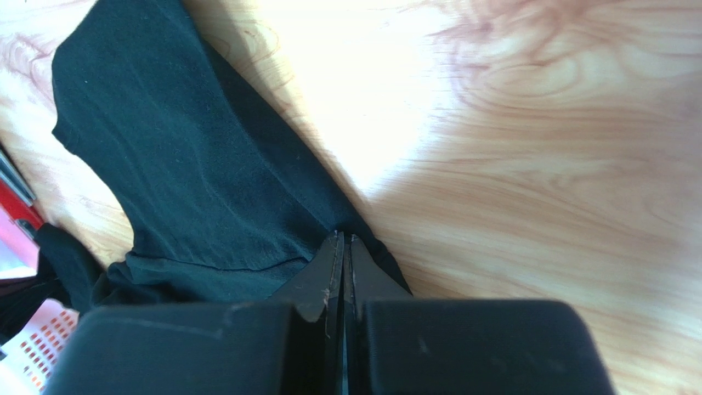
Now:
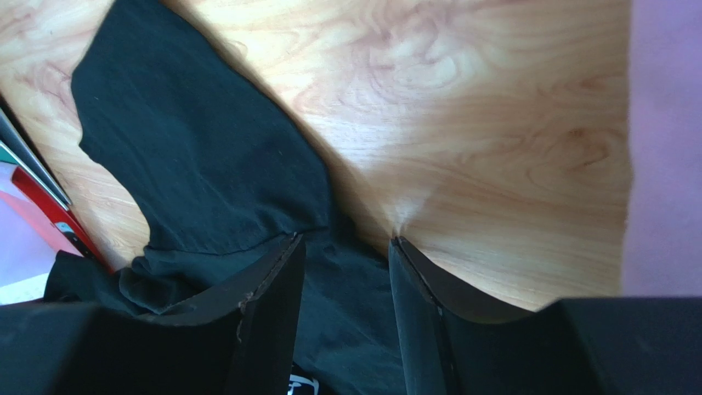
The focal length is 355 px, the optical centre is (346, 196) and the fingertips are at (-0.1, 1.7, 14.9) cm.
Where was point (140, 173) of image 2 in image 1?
[129, 170]
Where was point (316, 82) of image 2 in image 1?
[378, 78]
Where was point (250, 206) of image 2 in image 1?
[268, 227]
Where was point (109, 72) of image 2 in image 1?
[107, 54]
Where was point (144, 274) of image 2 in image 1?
[122, 282]
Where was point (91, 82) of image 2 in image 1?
[82, 63]
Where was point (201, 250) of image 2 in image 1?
[197, 262]
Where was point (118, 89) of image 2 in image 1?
[116, 74]
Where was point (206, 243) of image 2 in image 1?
[204, 254]
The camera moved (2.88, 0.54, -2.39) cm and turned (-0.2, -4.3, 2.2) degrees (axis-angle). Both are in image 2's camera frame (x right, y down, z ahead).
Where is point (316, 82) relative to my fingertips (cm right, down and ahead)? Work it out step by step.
Same point in image 1: (378, 78)
Lens distortion: small
With the camera's turn undone = (378, 78) rotated by (0.2, 4.3, -2.2) degrees = (400, 74)
Shift in x = 400 - 316 = 84 px
Pixels from centre = 400 - 346 = 54 px
Depth = (focal length * move right - pixels from centre * move ahead) / shift = (355 * 2.88 - 54 * (-2.39)) / 84 = (1022.4 - (-129.06)) / 84 = 1151.46 / 84 = 13.7 cm
Right of the camera = (x - centre x) * depth / focal length = (316 - 346) * 13.7 / 355 = -1.2 cm
Down from the camera = (y - centre y) * depth / focal length = (82 - 196) * 13.7 / 355 = -4.4 cm
From the fingertips = (right, down, depth) - fingertips = (-1.2, -4.4, 13.7) - (-0.1, 1.7, 14.9) = (-1.1, -6.1, -1.2) cm
Is that point where the fingertips would close? no
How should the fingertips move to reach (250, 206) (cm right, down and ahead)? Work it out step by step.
Same point in image 1: (268, 227)
Lens distortion: small
With the camera's turn undone = (268, 227) rotated by (0.2, 4.3, -2.2) degrees = (297, 228)
Shift in x = 297 - 250 = 47 px
Pixels from centre = 297 - 346 = -49 px
Depth = (focal length * move right - pixels from centre * move ahead) / shift = (355 * 2.88 - (-49) * (-2.39)) / 47 = (1022.4 - 117.11) / 47 = 905.29 / 47 = 19.3 cm
Right of the camera = (x - centre x) * depth / focal length = (250 - 346) * 19.3 / 355 = -5.2 cm
Down from the camera = (y - centre y) * depth / focal length = (206 - 196) * 19.3 / 355 = 0.5 cm
From the fingertips = (right, down, depth) - fingertips = (-5.2, 0.5, 19.3) - (-0.1, 1.7, 14.9) = (-5.1, -1.2, 4.4) cm
Is that point where the fingertips would close? no
